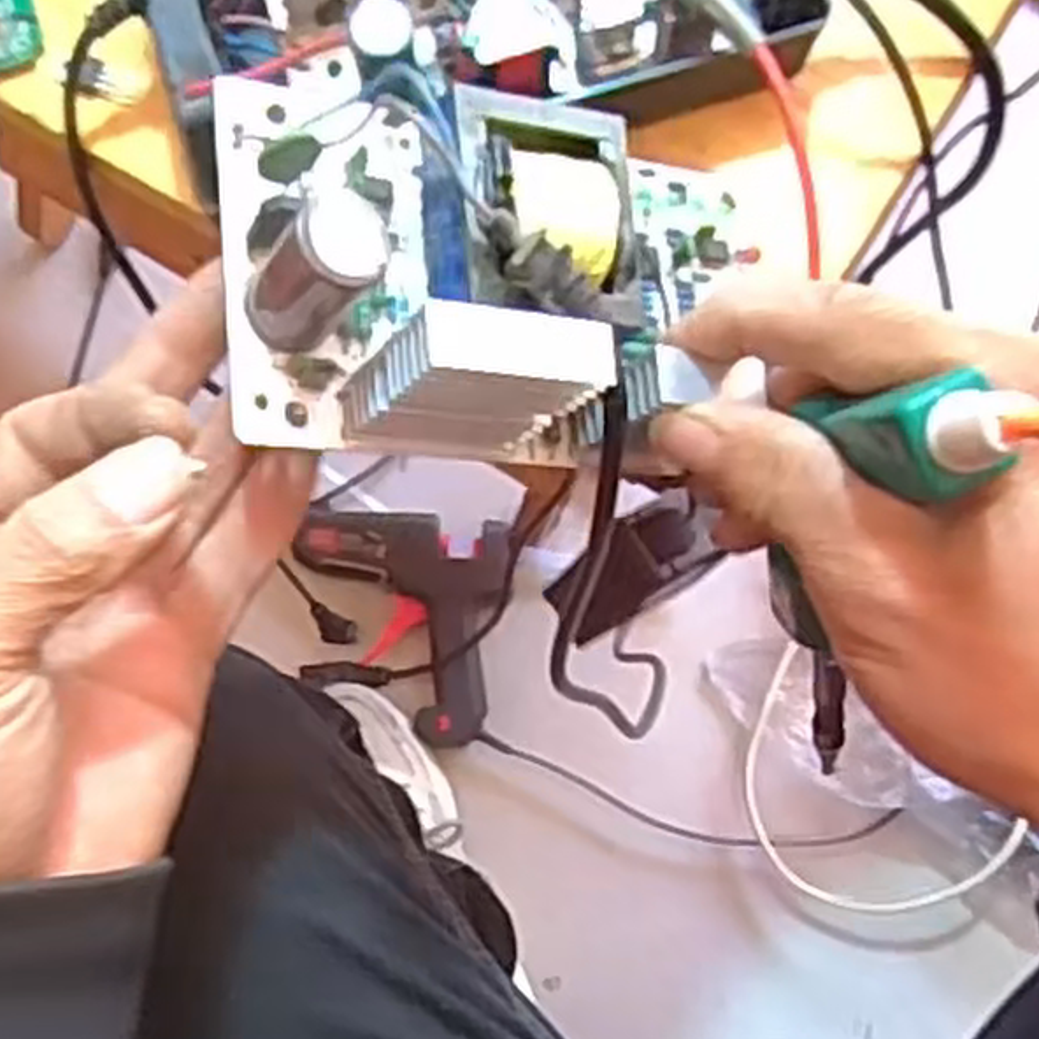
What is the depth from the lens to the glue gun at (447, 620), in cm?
90.7
